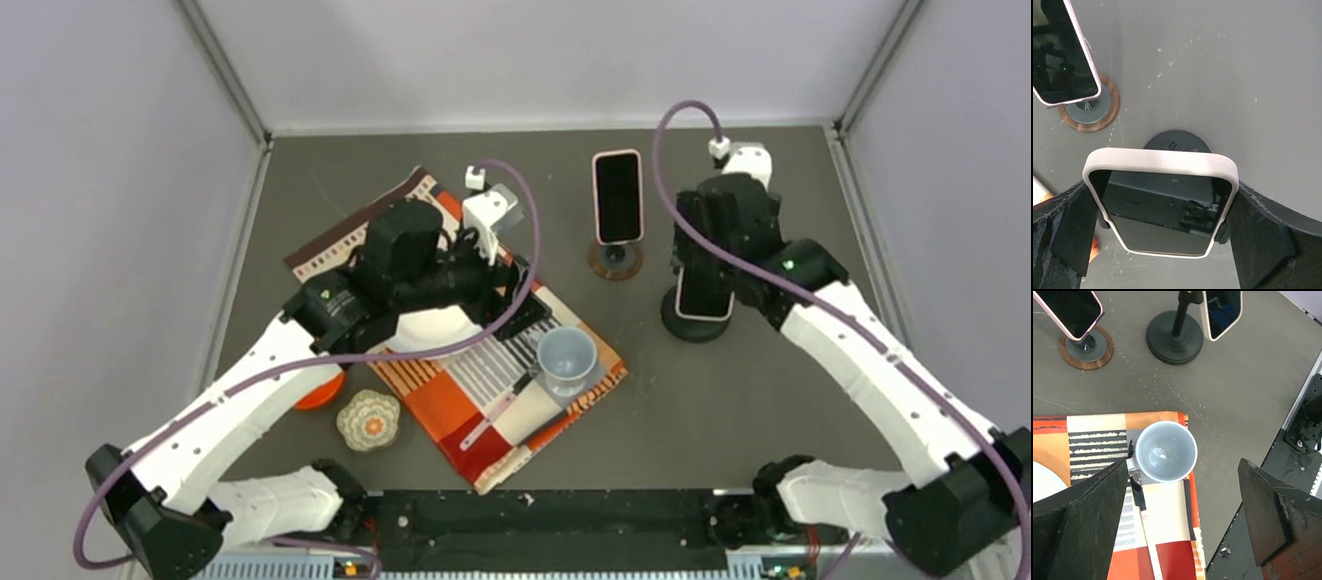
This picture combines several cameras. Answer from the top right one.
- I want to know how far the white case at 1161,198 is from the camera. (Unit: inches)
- 5.0 inches
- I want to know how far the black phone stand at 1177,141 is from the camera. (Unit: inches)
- 13.8 inches
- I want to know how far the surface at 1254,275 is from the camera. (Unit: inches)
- 3.8 inches
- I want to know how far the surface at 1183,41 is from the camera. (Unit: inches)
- 15.0 inches
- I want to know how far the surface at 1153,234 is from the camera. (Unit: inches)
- 6.7 inches
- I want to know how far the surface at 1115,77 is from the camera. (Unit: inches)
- 14.5 inches
